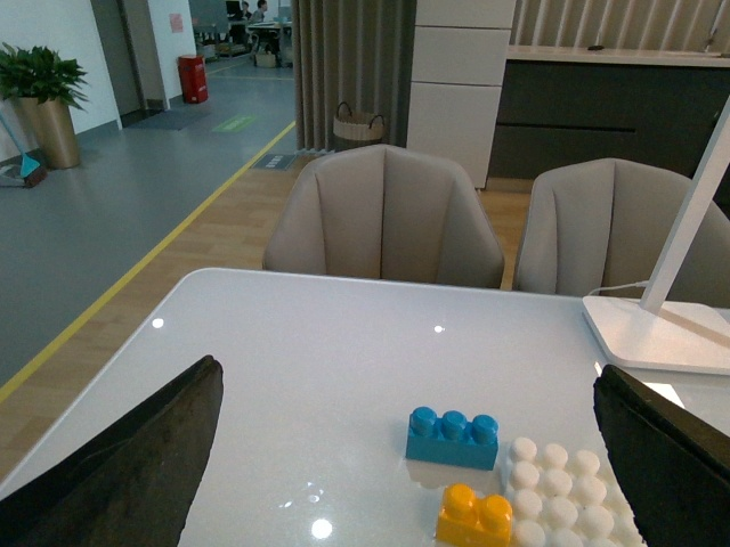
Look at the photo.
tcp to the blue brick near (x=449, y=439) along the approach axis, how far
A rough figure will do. 0.25 meters.
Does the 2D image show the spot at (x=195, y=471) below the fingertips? Yes.
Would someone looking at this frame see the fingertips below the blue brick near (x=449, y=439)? No.
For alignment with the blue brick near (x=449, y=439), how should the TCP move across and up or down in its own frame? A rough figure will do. Right by 0.08 meters, down by 0.31 meters.
